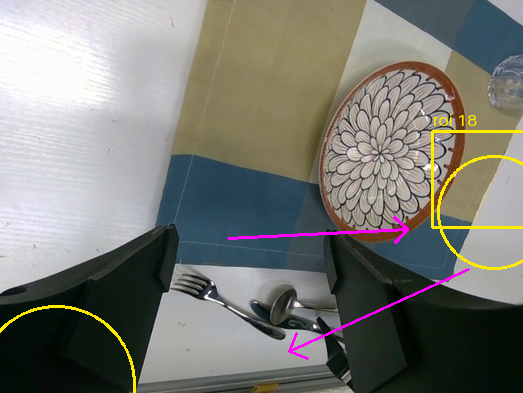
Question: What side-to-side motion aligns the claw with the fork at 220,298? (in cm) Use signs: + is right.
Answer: -4.2

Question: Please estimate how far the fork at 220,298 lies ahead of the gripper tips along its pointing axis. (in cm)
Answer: 6.7

